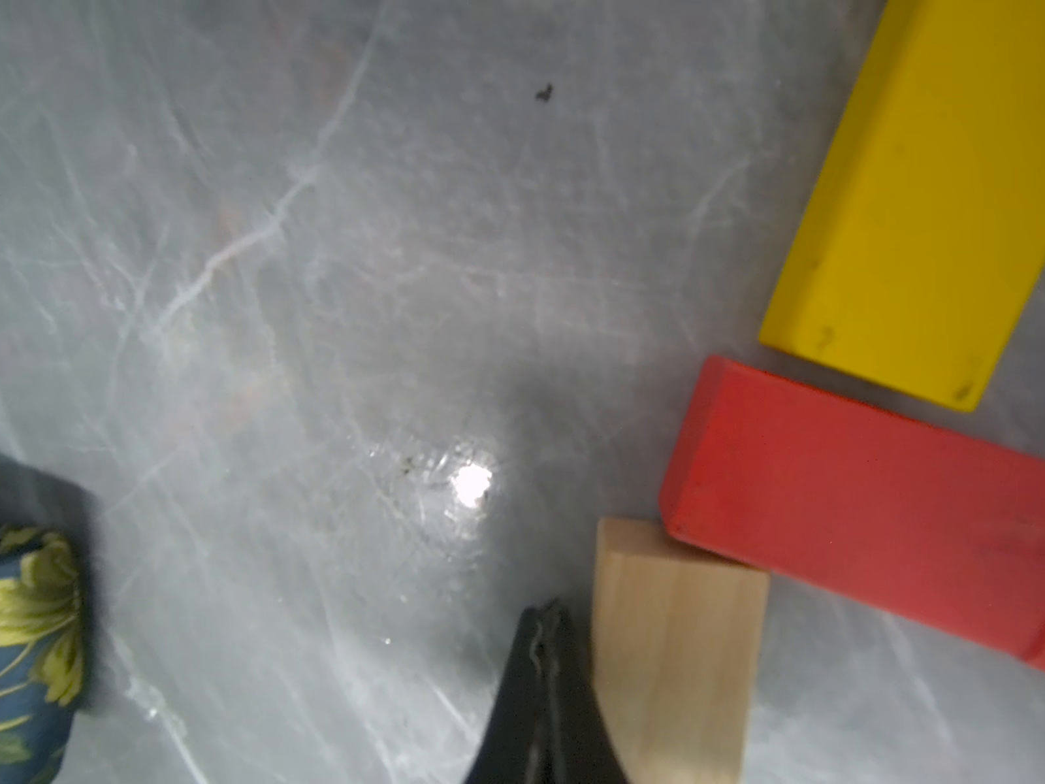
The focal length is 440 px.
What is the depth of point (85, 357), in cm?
10.1
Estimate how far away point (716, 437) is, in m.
0.072
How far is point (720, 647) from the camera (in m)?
0.077
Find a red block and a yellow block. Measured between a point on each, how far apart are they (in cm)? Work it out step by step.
Red block: pixel (872, 504), depth ≈ 7.0 cm
Yellow block: pixel (994, 85), depth ≈ 6.1 cm
Gap in the image plane ≈ 5.7 cm
Depth gap = 7.0 - 6.1 = 0.9 cm
Straight-line distance = sqrt(gap in the image plane^2 + depth gap^2) = sqrt(5.7^2 + 0.9^2) = 5.8 cm
